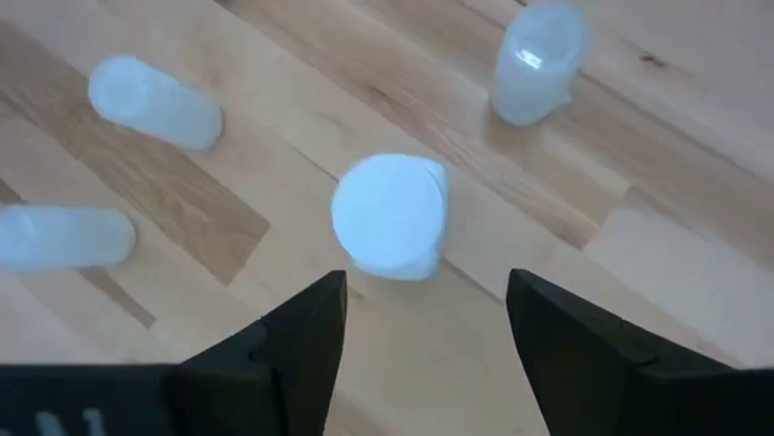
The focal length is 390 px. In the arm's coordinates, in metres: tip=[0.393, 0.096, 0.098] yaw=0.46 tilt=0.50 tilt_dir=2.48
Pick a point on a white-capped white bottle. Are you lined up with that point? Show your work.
White-capped white bottle: pixel (390, 217)
Going straight down, the gripper lands at: (457, 271)
Error right in the image ≈ -0.017 m
Error up in the image ≈ 0.022 m
Image right, in the arm's axes = (cos(yaw), sin(yaw)) = (cos(0.46), sin(0.46)) = (0.896, 0.444)
Image up, in the arm's axes = (-sin(yaw), cos(yaw)) = (-0.444, 0.896)
Move = error right * image right + error up * image up = -0.017 * (0.896, 0.444) + 0.022 * (-0.444, 0.896) = (-0.025, 0.012) m
Goal = tip + move = (0.393, 0.096) + (-0.025, 0.012) = (0.368, 0.108) m
Distance to move = sqrt((-0.025)^2 + 0.012^2) = 0.028 m
Lined up (within 0.02 m)? 0.028 >= 0.02, so no
